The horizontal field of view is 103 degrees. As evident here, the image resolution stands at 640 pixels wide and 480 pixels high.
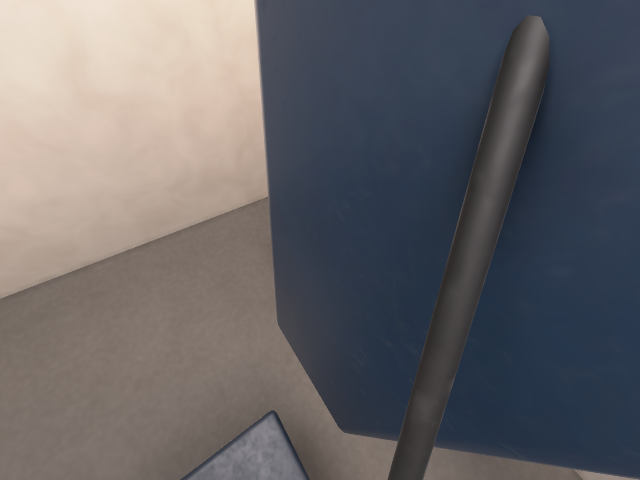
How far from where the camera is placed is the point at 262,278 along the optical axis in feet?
8.094

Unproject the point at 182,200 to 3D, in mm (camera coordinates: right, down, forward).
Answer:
(-1312, -377, 2439)

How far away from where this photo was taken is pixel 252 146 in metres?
2.461

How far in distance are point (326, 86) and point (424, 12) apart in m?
0.128

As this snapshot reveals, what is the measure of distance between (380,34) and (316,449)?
224.7 cm

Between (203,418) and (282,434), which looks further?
(203,418)

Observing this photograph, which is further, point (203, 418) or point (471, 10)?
point (203, 418)

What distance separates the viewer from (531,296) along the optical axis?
0.193m

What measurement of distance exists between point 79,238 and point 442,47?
285.4 centimetres

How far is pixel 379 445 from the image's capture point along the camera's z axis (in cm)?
182.0

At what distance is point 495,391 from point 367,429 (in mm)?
634

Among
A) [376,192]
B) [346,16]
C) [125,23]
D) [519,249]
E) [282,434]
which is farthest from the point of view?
[125,23]

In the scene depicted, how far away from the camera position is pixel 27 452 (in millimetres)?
1601

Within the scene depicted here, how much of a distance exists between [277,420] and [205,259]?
1.772 m

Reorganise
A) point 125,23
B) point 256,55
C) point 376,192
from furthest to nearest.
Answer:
point 256,55 → point 125,23 → point 376,192

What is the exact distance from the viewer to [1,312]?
2041 mm

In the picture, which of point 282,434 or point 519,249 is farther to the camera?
point 282,434

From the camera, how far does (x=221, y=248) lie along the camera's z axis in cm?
260.9

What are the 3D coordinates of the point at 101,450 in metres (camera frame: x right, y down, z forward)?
(-1.405, 1.353, 1.644)

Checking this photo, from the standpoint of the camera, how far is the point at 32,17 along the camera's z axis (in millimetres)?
1222

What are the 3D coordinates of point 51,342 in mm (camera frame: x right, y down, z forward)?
(-2059, 786, 1960)

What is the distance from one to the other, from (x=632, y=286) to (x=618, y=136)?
3.33 inches

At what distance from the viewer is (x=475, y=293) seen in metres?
0.161
